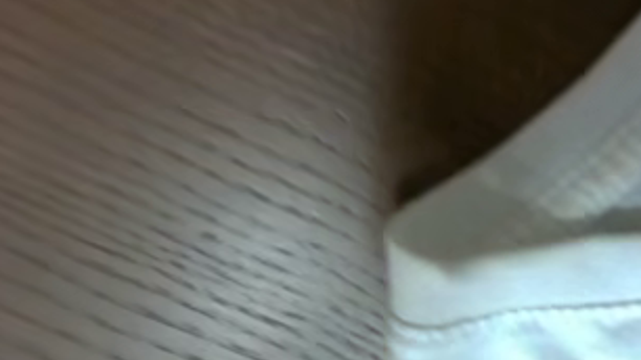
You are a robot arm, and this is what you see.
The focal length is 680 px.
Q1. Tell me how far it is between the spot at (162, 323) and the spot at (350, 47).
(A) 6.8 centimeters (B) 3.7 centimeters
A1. A

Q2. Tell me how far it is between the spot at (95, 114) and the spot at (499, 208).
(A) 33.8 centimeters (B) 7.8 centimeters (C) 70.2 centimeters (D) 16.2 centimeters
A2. B

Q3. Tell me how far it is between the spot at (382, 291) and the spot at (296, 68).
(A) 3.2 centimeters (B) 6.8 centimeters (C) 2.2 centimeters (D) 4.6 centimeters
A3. D

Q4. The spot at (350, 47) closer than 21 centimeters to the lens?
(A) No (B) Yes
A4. B

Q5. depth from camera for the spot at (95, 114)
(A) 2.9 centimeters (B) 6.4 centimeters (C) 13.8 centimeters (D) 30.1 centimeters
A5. C

